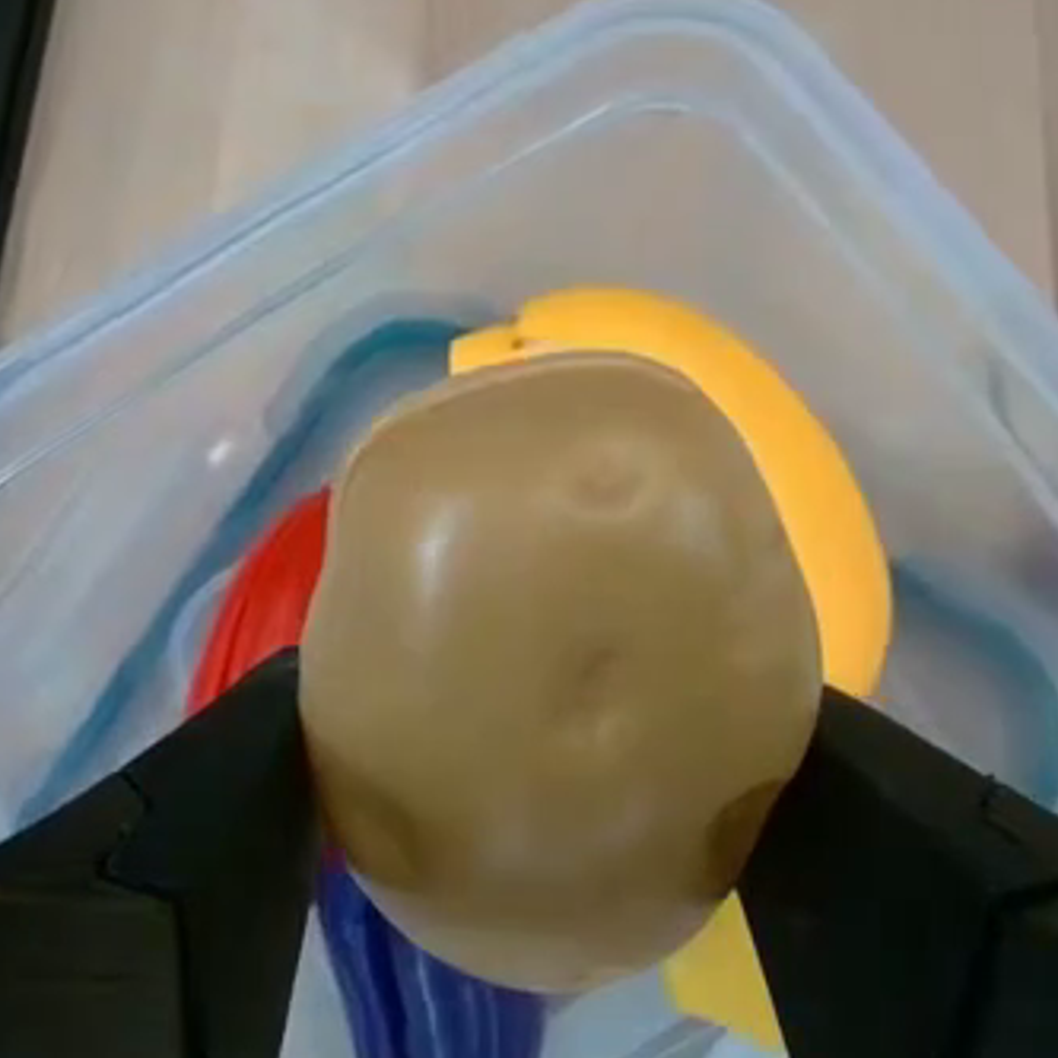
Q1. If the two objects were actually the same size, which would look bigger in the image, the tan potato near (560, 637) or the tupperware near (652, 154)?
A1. the tan potato

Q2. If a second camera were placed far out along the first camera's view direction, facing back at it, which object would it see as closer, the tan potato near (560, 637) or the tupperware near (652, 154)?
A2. the tupperware

